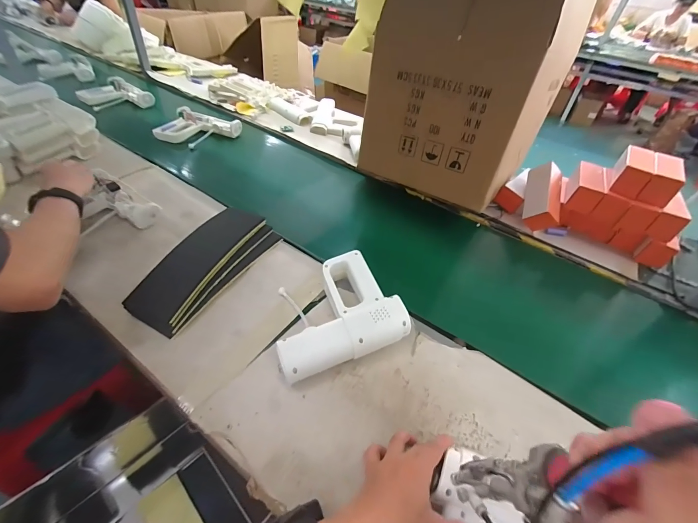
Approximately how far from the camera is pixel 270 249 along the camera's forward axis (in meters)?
0.685

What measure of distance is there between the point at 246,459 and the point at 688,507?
418 mm

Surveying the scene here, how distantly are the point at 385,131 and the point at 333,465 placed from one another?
0.736m

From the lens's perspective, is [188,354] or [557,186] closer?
[188,354]

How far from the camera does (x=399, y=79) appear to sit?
0.743 metres

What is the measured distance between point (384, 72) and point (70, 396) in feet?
3.393

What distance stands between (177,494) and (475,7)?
1395 millimetres

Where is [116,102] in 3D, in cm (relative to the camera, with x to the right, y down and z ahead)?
(-93.6, -64.4, 128.2)

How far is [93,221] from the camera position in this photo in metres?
0.688

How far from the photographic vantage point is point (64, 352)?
0.573 meters

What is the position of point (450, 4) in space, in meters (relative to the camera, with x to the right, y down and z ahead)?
(0.198, -0.502, 0.619)

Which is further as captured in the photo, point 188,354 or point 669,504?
point 188,354

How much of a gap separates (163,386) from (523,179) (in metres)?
0.963

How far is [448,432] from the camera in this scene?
1.486 feet

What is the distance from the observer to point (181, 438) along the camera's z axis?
0.991 m

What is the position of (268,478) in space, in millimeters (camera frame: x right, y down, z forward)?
(-99, 267, 391)

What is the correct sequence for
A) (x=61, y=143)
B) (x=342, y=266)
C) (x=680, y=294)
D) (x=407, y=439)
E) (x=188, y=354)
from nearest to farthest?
(x=407, y=439), (x=188, y=354), (x=342, y=266), (x=680, y=294), (x=61, y=143)

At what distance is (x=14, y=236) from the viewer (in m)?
0.425

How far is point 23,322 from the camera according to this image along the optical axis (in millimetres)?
555

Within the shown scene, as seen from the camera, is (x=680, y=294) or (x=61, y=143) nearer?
(x=680, y=294)

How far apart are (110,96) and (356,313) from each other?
1505 millimetres

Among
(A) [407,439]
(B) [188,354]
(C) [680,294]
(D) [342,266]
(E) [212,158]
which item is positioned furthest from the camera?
(E) [212,158]

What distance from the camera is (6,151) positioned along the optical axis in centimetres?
86.0
